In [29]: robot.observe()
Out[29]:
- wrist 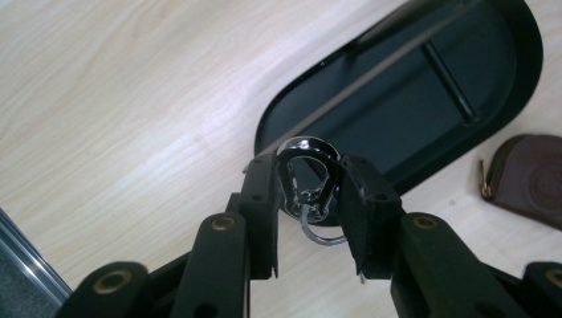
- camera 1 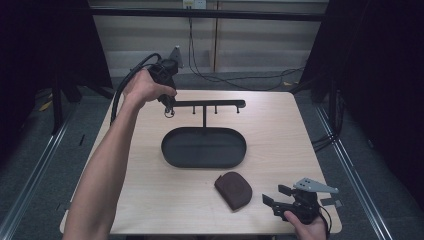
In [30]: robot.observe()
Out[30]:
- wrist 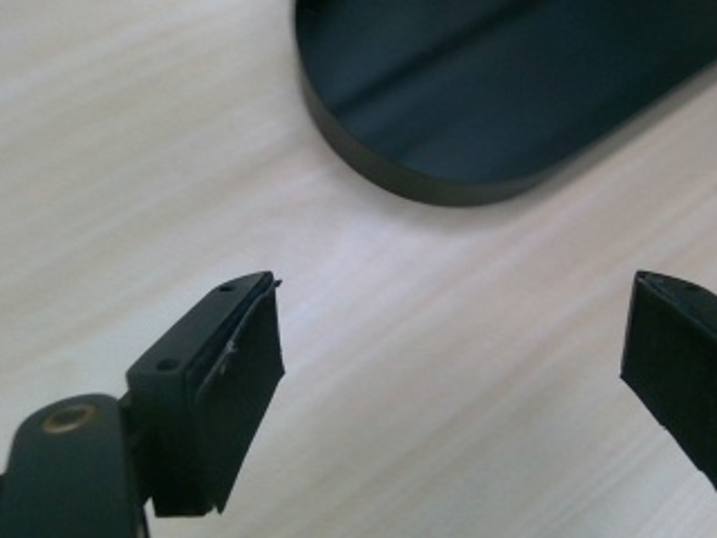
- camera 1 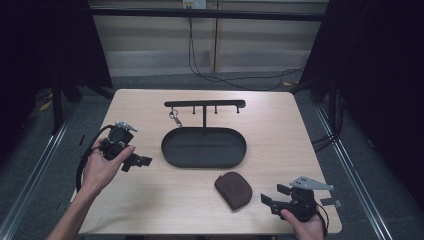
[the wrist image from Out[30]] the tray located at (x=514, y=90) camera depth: 23.8 centimeters
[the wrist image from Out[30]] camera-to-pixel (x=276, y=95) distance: 23.2 centimeters
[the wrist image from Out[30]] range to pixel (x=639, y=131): 23.6 centimeters
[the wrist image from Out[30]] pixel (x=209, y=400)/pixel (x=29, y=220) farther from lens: Pixel (x=29, y=220)
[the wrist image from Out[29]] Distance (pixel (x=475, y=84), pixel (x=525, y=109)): 6.3 centimeters
